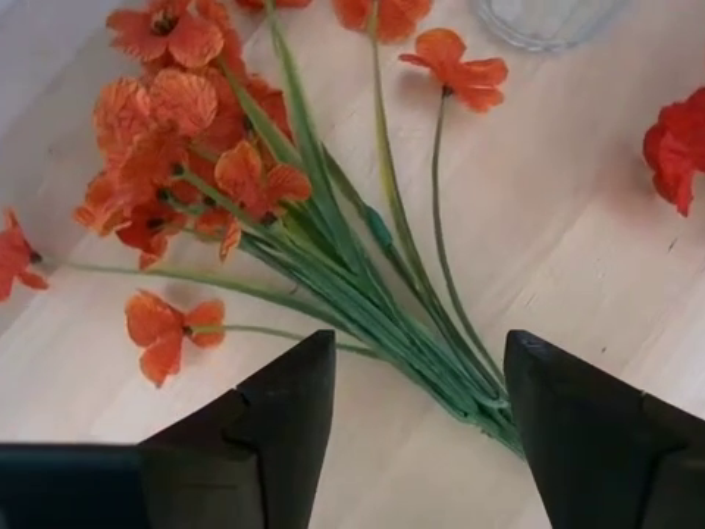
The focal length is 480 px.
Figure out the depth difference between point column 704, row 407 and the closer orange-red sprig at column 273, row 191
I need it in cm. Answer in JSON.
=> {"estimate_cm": 3.1}
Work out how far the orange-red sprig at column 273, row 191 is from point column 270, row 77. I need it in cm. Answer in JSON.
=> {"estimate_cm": 7.0}
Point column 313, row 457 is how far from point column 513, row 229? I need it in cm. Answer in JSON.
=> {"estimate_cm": 13.0}
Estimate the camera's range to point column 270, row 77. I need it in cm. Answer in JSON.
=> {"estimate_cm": 19.1}
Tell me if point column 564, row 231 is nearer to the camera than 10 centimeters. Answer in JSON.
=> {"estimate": false}
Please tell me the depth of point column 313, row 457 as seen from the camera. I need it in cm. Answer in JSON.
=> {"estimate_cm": 8.6}
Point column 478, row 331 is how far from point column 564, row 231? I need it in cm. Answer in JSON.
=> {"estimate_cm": 5.2}
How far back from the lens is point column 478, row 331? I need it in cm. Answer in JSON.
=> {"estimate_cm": 18.1}
